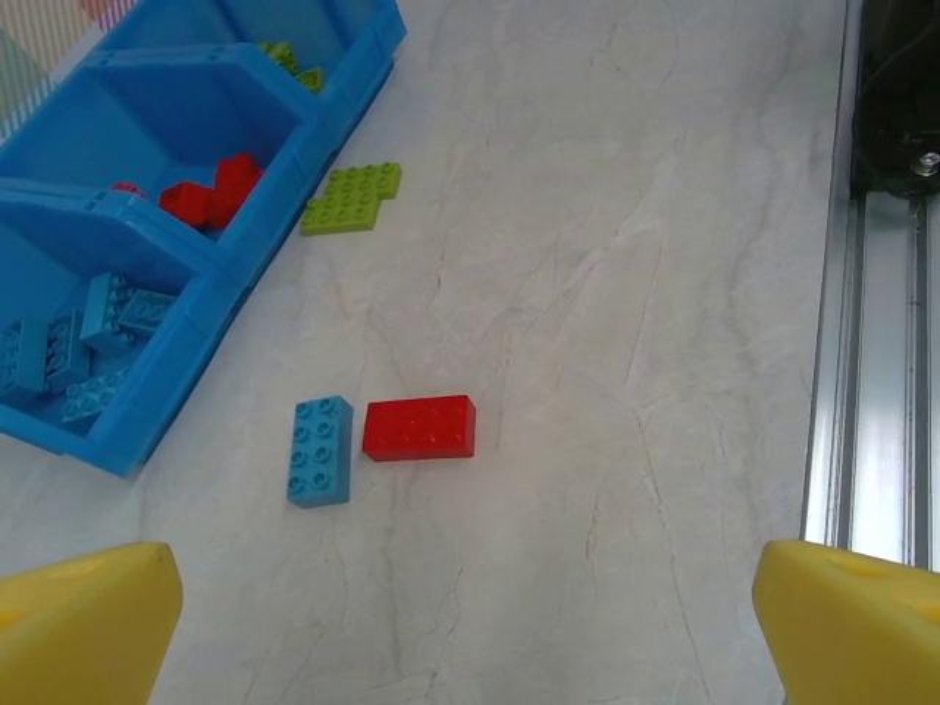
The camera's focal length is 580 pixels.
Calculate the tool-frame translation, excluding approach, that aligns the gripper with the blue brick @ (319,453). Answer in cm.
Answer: left by 8.5 cm, down by 13.2 cm
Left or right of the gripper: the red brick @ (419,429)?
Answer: left
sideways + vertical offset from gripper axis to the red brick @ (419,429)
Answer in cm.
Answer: left by 2.5 cm, down by 11.3 cm
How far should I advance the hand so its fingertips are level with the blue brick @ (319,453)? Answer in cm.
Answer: 21.6 cm
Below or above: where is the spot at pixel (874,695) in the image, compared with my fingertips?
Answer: below
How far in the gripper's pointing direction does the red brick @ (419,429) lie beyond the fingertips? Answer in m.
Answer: 0.213 m
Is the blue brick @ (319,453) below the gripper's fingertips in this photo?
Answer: no
